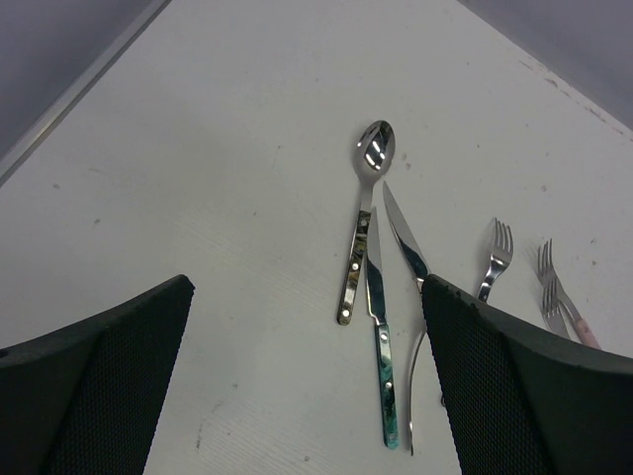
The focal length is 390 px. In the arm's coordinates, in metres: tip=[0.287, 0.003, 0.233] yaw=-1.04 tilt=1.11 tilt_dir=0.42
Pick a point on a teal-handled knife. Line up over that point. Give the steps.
Teal-handled knife: at (372, 266)
Where the gripper would land: (256, 325)
Error right in the picture ~ 0.112 m
Error up in the picture ~ 0.059 m
Picture right, in the arm's axes = (cos(yaw), sin(yaw)) = (cos(-1.04), sin(-1.04)) = (0.506, -0.862)
Picture up, in the arm's axes = (-sin(yaw), cos(yaw)) = (0.862, 0.506)
Move = error right * picture right + error up * picture up = 0.112 * (0.506, -0.862) + 0.059 * (0.862, 0.506) = (0.108, -0.067) m
Goal = tip + move = (0.287, 0.003) + (0.108, -0.067) = (0.395, -0.064) m
Length of the move = sqrt(0.108**2 + (-0.067)**2) = 0.127 m
Lined up before moving (within 0.02 m)? 0.127 >= 0.02, so no
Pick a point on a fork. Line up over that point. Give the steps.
Fork: at (501, 252)
Where the gripper would land: (256, 325)
Error right in the picture ~ 0.254 m
Error up in the picture ~ 0.078 m
Picture right, in the arm's axes = (cos(yaw), sin(yaw)) = (cos(-1.04), sin(-1.04)) = (0.506, -0.862)
Picture up, in the arm's axes = (-sin(yaw), cos(yaw)) = (0.862, 0.506)
Move = error right * picture right + error up * picture up = 0.254 * (0.506, -0.862) + 0.078 * (0.862, 0.506) = (0.196, -0.179) m
Goal = tip + move = (0.287, 0.003) + (0.196, -0.179) = (0.483, -0.176) m
Length of the move = sqrt(0.196**2 + (-0.179)**2) = 0.265 m
Lined up before moving (within 0.02 m)? 0.265 >= 0.02, so no
